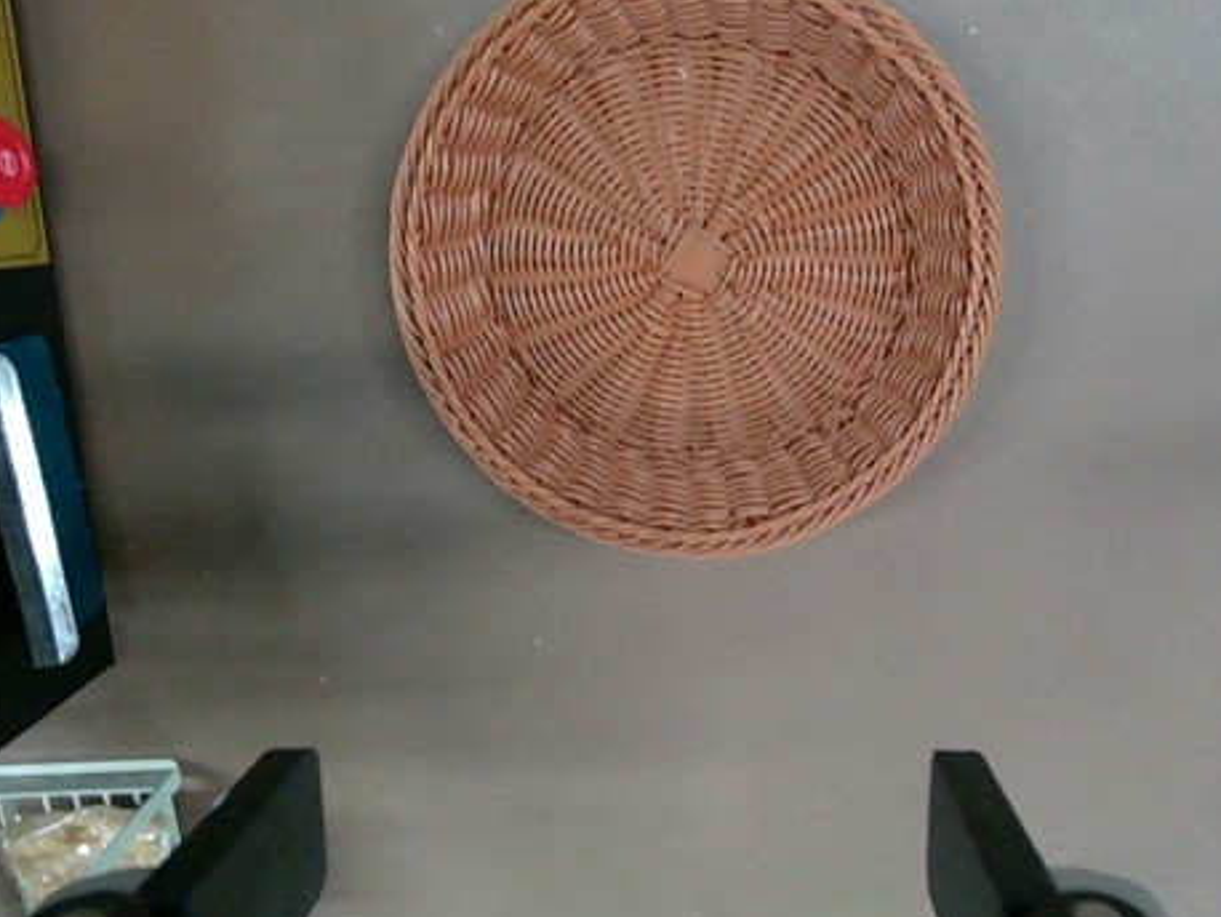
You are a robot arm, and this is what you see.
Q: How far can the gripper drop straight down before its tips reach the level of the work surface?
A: approximately 40.3 cm
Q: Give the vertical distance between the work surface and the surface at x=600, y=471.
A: approximately 2.3 cm
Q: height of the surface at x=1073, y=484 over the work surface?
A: approximately 0.0 cm
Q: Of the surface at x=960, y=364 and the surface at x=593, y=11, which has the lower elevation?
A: the surface at x=593, y=11
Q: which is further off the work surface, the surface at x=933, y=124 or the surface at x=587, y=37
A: the surface at x=933, y=124
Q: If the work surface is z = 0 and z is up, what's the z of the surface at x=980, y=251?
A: approximately 5.6 cm
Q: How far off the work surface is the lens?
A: approximately 54.6 cm
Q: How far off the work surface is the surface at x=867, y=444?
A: approximately 3.9 cm
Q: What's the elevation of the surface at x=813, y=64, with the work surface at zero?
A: approximately 1.9 cm
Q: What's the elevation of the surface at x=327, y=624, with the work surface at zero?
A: approximately 0.0 cm
